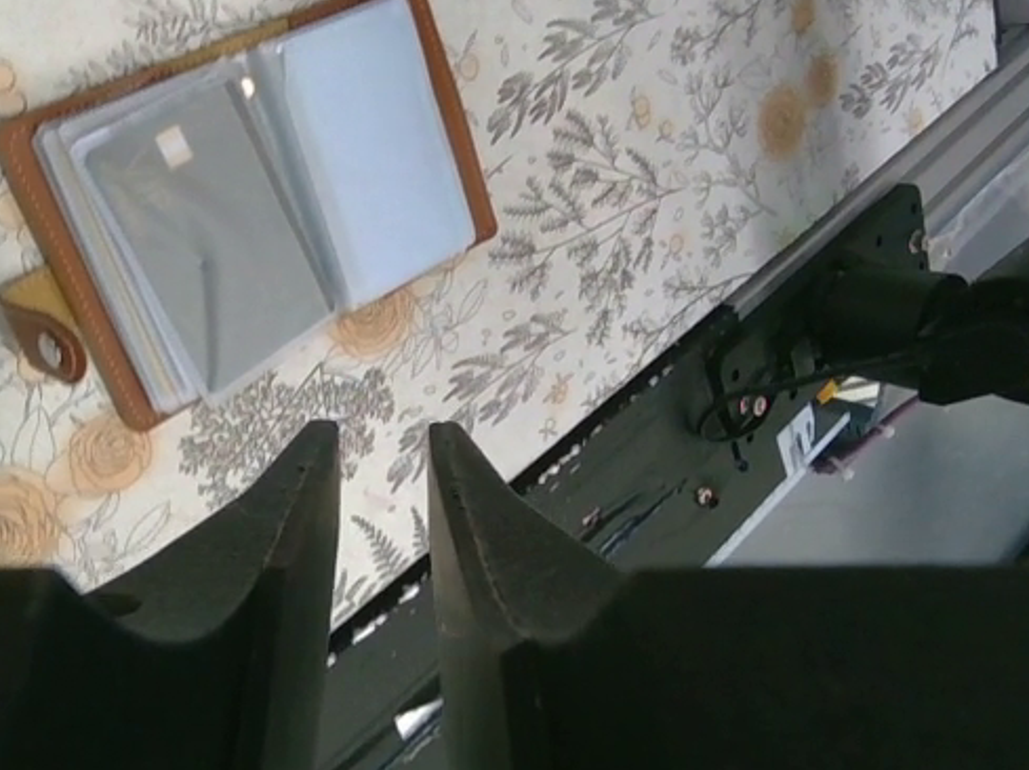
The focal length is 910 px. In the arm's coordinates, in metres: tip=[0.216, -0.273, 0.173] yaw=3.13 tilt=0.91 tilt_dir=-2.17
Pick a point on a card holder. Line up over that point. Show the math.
Card holder: pixel (337, 177)
Where the gripper would land: (101, 308)
Offset right in the picture ~ 0.082 m
Offset up in the picture ~ 0.038 m
Picture right, in the arm's axes = (cos(yaw), sin(yaw)) = (cos(3.13), sin(3.13)) = (-1.000, 0.012)
Picture up, in the arm's axes = (-sin(yaw), cos(yaw)) = (-0.012, -1.000)
Move = offset right * picture right + offset up * picture up = 0.082 * (-1.000, 0.012) + 0.038 * (-0.012, -1.000) = (-0.082, -0.037) m
New position = tip + move = (0.216, -0.273) + (-0.082, -0.037) = (0.134, -0.310) m
Distance to move = sqrt((-0.082)**2 + (-0.037)**2) = 0.090 m
Lined up before moving (within 0.02 m)? 0.090 >= 0.02, so no
